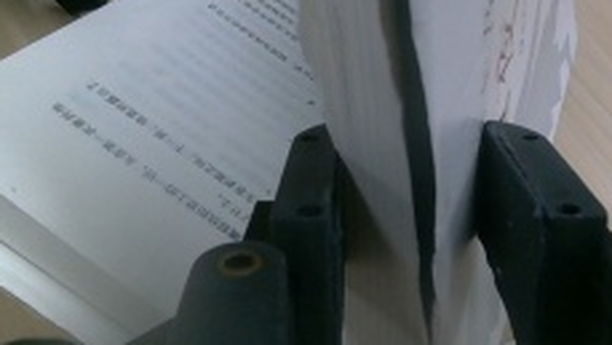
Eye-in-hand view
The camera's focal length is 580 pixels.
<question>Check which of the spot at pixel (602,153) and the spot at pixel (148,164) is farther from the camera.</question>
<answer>The spot at pixel (602,153) sits farther back.</answer>
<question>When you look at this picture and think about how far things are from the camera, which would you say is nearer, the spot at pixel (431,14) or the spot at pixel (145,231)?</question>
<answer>The spot at pixel (431,14) is closer to the camera.</answer>
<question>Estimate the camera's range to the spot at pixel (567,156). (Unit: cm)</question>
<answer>I'd estimate 26.6 cm.</answer>
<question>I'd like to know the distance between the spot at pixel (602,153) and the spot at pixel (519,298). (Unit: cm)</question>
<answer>My estimate is 22.2 cm.</answer>
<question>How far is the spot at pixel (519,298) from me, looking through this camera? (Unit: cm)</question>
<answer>Roughly 8.2 cm from the viewpoint.</answer>
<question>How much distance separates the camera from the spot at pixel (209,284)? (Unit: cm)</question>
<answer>Depth: 6.6 cm.</answer>
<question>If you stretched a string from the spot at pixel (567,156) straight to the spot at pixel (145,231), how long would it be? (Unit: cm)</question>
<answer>It's about 19.2 cm.</answer>
